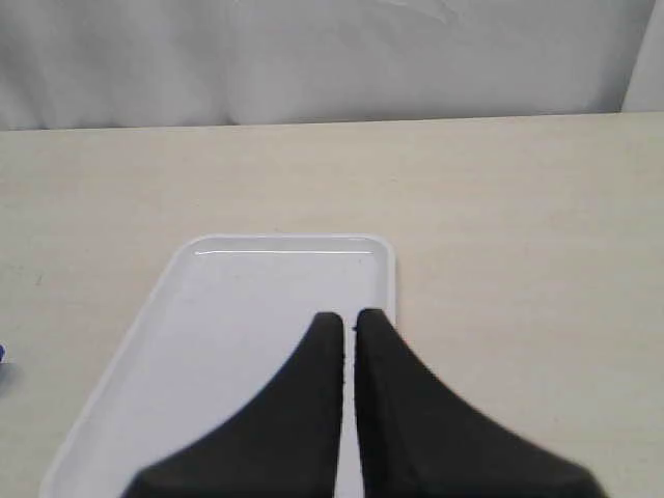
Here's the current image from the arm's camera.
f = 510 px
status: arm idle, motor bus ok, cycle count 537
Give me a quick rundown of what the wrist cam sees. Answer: A shallow white tray sits on a pale wood-look tabletop, with two dark gripper fingers in front of it at the bottom of the frame. Behind the table is a greyish-white backdrop. A small dark blue object is partly visible at the left edge.
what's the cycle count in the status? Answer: 537 cycles
Tell me the distance from the camera to the tray near (238, 311). No need to be exact. Tell me briefly. Answer: Around 40 centimeters.
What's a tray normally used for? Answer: It's used for holding or carrying items.
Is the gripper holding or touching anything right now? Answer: No object is visible between the gripper fingers.
